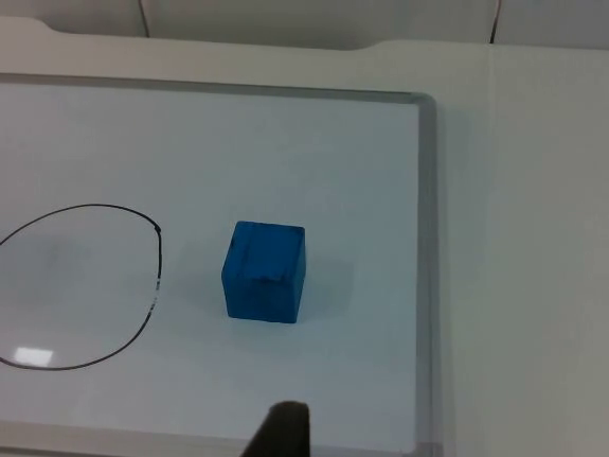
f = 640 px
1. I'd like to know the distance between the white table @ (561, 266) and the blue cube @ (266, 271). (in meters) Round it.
Approximately 0.23 meters
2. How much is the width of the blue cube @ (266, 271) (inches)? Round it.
Approximately 2 inches
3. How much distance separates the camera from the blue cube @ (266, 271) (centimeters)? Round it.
Approximately 42 centimeters
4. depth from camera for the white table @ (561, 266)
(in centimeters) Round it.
Approximately 50 centimeters
